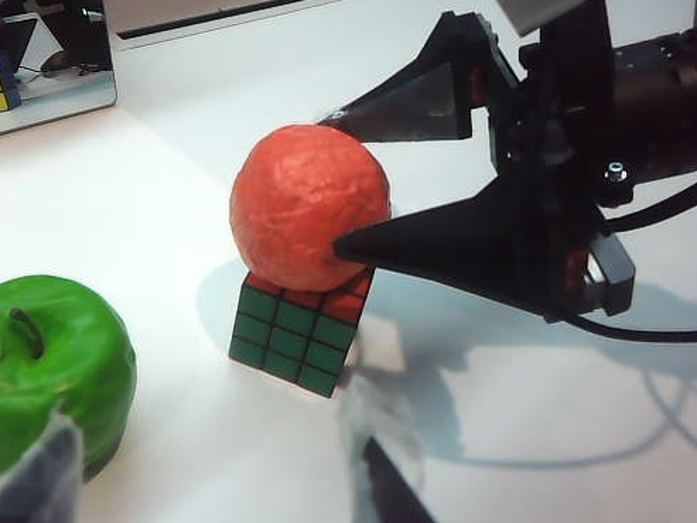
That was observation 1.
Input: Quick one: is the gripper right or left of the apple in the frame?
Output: Right
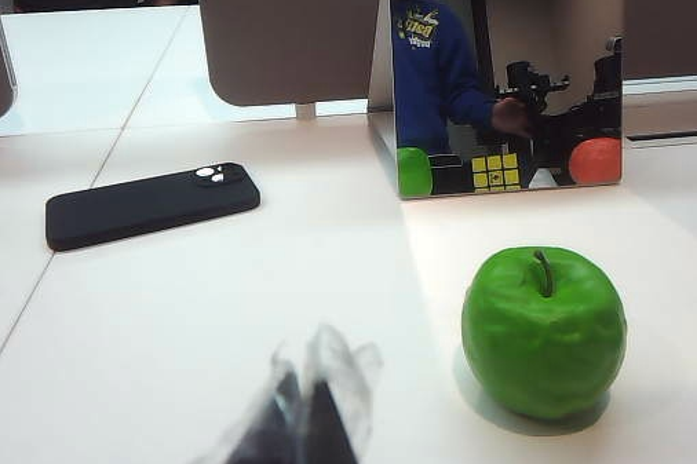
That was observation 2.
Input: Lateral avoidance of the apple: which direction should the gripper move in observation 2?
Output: Left
